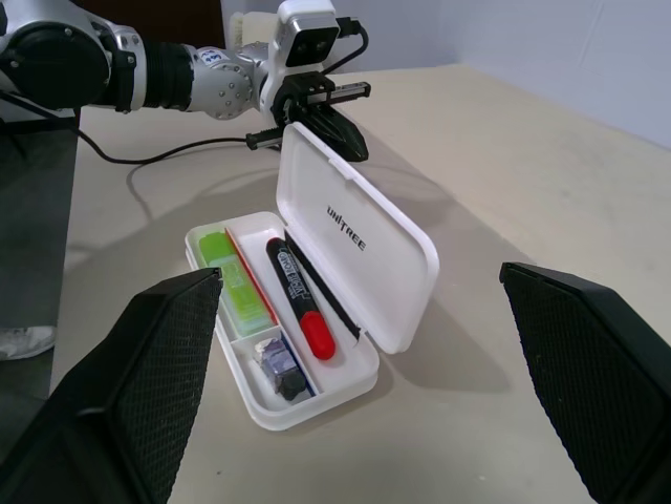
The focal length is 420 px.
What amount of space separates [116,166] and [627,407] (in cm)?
54.2

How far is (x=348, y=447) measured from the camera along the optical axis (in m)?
0.245

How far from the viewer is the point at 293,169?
14.16 inches

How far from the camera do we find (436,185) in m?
0.518

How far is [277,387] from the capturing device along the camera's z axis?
26.1cm

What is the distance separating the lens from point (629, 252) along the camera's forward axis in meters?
0.421

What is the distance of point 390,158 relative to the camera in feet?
1.883

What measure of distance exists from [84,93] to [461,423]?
35.2cm

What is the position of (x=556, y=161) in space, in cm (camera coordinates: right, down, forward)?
(32.5, -12.7, 59.1)

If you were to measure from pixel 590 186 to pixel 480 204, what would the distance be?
0.557 ft

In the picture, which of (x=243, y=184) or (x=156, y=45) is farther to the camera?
(x=243, y=184)

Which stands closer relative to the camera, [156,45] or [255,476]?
[255,476]

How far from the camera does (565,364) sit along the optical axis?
76mm

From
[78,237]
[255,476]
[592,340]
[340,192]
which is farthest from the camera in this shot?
[78,237]

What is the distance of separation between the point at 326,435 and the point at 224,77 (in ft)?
1.029

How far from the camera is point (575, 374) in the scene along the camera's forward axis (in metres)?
0.073

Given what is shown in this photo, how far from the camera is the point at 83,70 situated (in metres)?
0.296

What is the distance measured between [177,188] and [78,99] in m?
0.163

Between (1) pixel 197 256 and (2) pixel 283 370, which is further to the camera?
(1) pixel 197 256

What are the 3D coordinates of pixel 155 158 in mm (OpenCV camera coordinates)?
(-213, -112, 505)

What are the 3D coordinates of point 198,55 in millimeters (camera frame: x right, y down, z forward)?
(-117, -174, 368)

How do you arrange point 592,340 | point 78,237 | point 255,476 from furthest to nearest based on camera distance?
point 78,237 > point 255,476 > point 592,340

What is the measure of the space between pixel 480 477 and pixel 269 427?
0.124m
